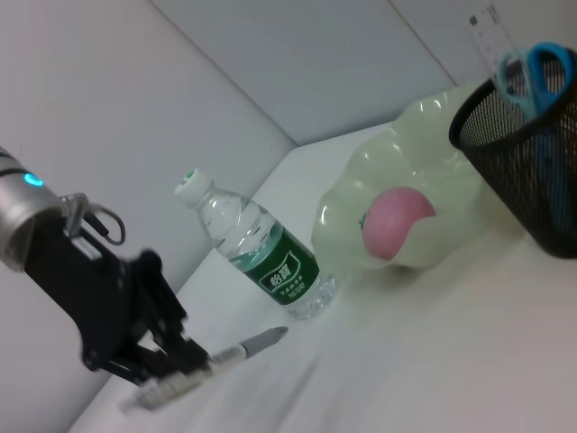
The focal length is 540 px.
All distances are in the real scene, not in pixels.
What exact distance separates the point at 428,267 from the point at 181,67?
613 mm

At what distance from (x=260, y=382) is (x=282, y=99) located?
0.509 m

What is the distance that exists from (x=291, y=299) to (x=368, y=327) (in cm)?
9.0

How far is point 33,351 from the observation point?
81.6cm

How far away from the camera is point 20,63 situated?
79.8cm

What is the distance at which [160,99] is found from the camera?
0.893 meters

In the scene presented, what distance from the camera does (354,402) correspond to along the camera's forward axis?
40.5 cm

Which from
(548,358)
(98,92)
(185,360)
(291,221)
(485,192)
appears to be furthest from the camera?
(98,92)

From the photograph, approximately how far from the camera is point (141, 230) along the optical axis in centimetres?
89.5

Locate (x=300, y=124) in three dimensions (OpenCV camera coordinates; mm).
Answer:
(10, -158, 917)

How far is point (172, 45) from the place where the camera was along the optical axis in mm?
895

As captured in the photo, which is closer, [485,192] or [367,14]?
[485,192]

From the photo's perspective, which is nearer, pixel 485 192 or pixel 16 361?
pixel 485 192

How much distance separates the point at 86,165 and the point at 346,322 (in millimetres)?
549

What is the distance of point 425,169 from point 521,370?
10.57 inches

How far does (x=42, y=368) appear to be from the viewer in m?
0.822

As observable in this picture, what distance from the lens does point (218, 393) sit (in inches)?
22.21

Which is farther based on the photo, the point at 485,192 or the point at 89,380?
the point at 89,380

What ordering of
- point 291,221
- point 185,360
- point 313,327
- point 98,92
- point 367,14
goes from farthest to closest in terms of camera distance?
point 98,92
point 291,221
point 367,14
point 313,327
point 185,360

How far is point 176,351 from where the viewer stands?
0.351 m

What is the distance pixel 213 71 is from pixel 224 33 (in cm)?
10.9

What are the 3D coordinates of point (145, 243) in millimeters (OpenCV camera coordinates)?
(-244, 42, 899)

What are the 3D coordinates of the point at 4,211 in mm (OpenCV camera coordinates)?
(-177, -4, 336)
